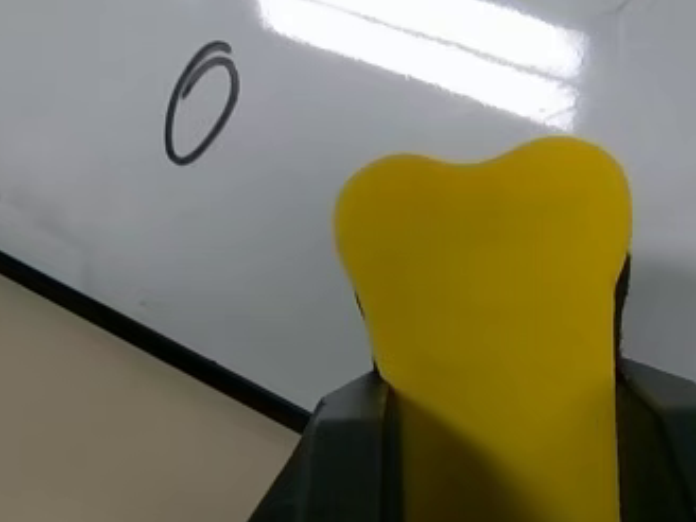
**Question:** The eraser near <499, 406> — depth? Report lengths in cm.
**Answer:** 9.1 centimetres

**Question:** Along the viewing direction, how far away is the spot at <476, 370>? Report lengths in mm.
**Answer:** 93 millimetres

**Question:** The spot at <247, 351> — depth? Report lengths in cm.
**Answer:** 17.3 centimetres

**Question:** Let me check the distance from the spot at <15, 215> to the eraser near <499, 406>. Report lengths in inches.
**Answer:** 5.6 inches

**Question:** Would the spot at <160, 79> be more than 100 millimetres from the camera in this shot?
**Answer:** yes

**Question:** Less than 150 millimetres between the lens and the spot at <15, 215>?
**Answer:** no

